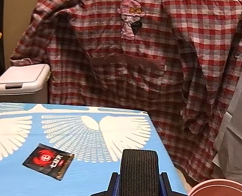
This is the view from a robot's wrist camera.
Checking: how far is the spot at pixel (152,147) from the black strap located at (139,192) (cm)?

32.2 cm

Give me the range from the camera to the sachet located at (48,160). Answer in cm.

35.4 cm

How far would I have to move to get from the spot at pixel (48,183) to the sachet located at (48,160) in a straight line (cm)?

5.7 cm

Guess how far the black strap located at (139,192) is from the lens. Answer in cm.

10.8 cm

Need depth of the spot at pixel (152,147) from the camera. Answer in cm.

42.0 cm

